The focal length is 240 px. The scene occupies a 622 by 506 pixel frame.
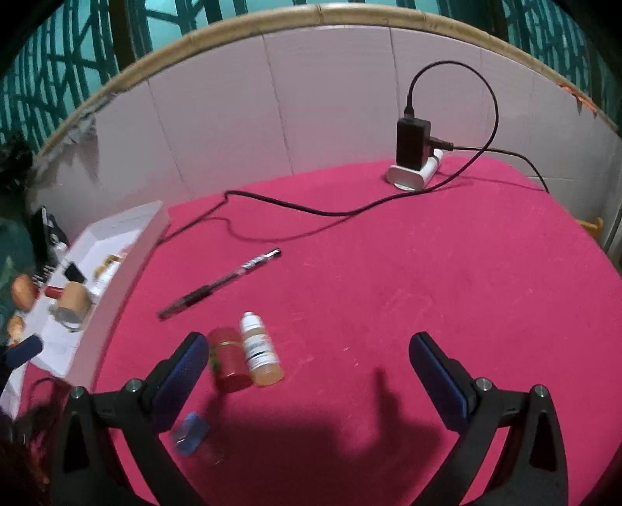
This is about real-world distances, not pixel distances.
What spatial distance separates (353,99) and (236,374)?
387 millimetres

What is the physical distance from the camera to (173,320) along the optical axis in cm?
20.9

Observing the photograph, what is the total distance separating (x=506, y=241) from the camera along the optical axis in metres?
0.205

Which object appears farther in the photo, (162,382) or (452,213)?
(452,213)

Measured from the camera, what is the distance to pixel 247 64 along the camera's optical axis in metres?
0.255

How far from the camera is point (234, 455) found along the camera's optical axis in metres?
0.118

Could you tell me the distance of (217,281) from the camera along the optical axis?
0.229 meters

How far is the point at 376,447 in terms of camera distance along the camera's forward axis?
4.45 inches

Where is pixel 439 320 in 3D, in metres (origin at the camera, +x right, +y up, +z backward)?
(0.104, -0.046, -0.167)

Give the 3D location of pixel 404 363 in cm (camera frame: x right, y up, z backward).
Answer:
(6.8, -7.1, -15.0)

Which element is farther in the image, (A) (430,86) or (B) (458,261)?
(A) (430,86)

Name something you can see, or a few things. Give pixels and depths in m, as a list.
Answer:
- magenta tablecloth (388, 272): 0.211 m

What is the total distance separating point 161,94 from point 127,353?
37.5 centimetres

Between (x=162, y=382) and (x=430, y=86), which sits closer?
(x=162, y=382)

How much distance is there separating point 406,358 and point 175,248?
306 mm

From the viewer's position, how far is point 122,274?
228mm

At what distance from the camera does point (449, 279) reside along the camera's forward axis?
191 mm

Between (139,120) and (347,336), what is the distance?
44.8cm
